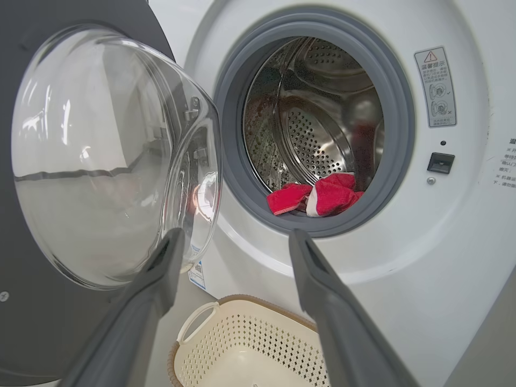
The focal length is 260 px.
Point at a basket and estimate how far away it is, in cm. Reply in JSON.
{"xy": [251, 348], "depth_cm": 59.7}
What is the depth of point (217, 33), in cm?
42.1
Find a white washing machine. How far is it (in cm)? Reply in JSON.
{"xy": [423, 254], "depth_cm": 32.0}
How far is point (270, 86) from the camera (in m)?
0.72
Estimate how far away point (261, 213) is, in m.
0.51
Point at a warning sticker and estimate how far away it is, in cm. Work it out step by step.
Location: (430, 58)
Edge pixels: (429, 49), (445, 126)
Size in the image = sqrt((445 - 429)**2 + (126 - 49)**2) = 79 px
Actual size ~ 8.0 cm
Depth = focal length * actual size / size in the image = 260 * 8.0 / 79 = 26.3 cm
